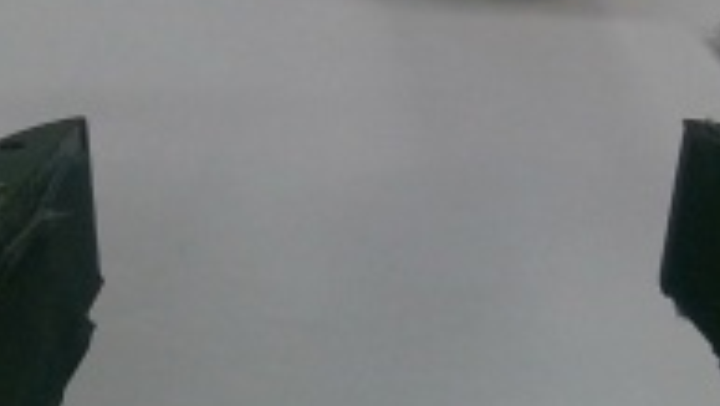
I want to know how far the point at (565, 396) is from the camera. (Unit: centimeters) Approximately 17.7 centimeters.
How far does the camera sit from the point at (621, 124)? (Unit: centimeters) I'd say 23.5 centimeters.
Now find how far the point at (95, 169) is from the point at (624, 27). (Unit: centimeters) It comes to 17.6 centimeters.
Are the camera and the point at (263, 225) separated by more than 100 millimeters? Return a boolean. true
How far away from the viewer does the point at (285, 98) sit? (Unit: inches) It's about 7.9 inches away.
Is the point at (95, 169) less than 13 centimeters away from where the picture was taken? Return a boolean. false
